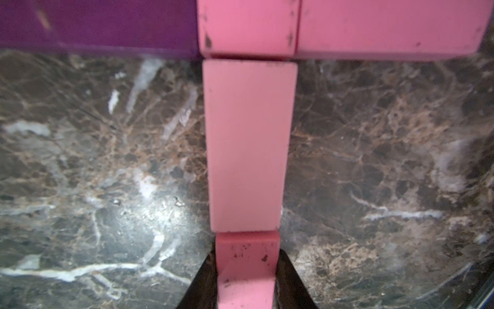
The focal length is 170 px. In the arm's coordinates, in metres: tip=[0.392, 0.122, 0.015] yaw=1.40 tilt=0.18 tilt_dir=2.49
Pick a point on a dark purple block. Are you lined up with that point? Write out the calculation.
Dark purple block: at (102, 24)
Where the gripper would land: (245, 257)
Error right in the image ~ -0.042 m
Error up in the image ~ 0.095 m
Image right, in the arm's axes = (cos(yaw), sin(yaw)) = (cos(1.40), sin(1.40)) = (0.170, 0.985)
Image up, in the arm's axes = (-sin(yaw), cos(yaw)) = (-0.985, 0.170)
Move = error right * image right + error up * image up = -0.042 * (0.170, 0.985) + 0.095 * (-0.985, 0.170) = (-0.101, -0.025) m
Target = tip + move = (0.392, 0.122) + (-0.101, -0.025) = (0.291, 0.097) m
Length of the move = sqrt((-0.101)**2 + (-0.025)**2) = 0.104 m
Lined up (within 0.02 m)? 0.104 >= 0.02, so no
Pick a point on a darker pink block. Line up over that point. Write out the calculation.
Darker pink block: at (246, 280)
Where the gripper would land: (245, 257)
Error right in the image ~ -0.001 m
Error up in the image ~ 0.000 m
Image right, in the arm's axes = (cos(yaw), sin(yaw)) = (cos(1.40), sin(1.40)) = (0.170, 0.985)
Image up, in the arm's axes = (-sin(yaw), cos(yaw)) = (-0.985, 0.170)
Move = error right * image right + error up * image up = -0.001 * (0.170, 0.985) + 0.000 * (-0.985, 0.170) = (0.000, -0.001) m
Target = tip + move = (0.392, 0.122) + (0.000, -0.001) = (0.392, 0.121) m
Length of the move = sqrt(0.000**2 + (-0.001)**2) = 0.001 m
Already lined up (within 0.02 m)? 0.001 < 0.02, so yes
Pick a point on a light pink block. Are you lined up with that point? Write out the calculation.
Light pink block: at (247, 144)
Where the gripper would land: (245, 257)
Error right in the image ~ -0.002 m
Error up in the image ~ 0.063 m
Image right, in the arm's axes = (cos(yaw), sin(yaw)) = (cos(1.40), sin(1.40)) = (0.170, 0.985)
Image up, in the arm's axes = (-sin(yaw), cos(yaw)) = (-0.985, 0.170)
Move = error right * image right + error up * image up = -0.002 * (0.170, 0.985) + 0.063 * (-0.985, 0.170) = (-0.062, 0.009) m
Target = tip + move = (0.392, 0.122) + (-0.062, 0.009) = (0.330, 0.131) m
Length of the move = sqrt((-0.062)**2 + 0.009**2) = 0.063 m
Lined up (within 0.02 m)? 0.063 >= 0.02, so no
